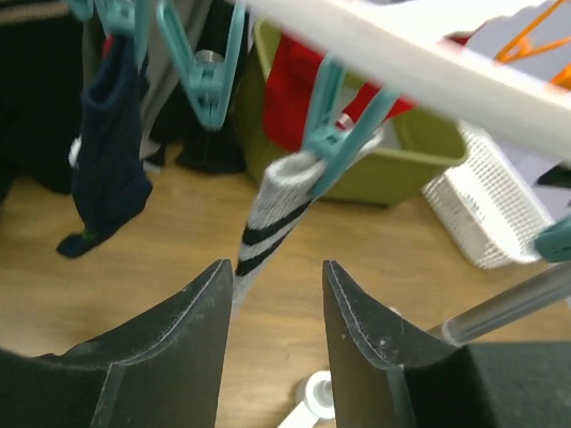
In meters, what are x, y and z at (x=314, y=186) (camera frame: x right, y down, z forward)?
(0.011, -0.011, 0.166)

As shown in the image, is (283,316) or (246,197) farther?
(246,197)

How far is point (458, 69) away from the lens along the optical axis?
0.117 meters

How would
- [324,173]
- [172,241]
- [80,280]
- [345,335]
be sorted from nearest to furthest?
[345,335], [324,173], [80,280], [172,241]

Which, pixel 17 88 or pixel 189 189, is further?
pixel 189 189

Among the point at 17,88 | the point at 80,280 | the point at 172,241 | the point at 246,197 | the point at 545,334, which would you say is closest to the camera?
the point at 17,88

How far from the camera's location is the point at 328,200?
74.7cm

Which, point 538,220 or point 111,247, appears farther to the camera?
point 538,220

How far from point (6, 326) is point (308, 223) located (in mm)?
433

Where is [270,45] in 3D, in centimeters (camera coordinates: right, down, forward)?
(-2.6, -29.2, 72.4)

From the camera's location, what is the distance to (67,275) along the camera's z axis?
492 mm

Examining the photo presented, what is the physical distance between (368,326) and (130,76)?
0.156 metres

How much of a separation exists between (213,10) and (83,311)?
0.368 meters

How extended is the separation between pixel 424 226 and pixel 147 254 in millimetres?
530

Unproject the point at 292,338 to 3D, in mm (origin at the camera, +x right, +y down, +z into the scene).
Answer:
(10, 170, 567)

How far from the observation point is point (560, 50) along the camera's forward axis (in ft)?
2.779

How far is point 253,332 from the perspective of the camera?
0.549 m

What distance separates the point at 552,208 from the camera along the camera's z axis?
1.013m

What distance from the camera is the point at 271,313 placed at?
57.5 centimetres

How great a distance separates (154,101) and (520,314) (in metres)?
0.450

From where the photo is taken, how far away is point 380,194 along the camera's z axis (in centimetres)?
74.3

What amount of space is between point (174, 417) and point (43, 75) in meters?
0.412

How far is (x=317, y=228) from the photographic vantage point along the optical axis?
69.8cm
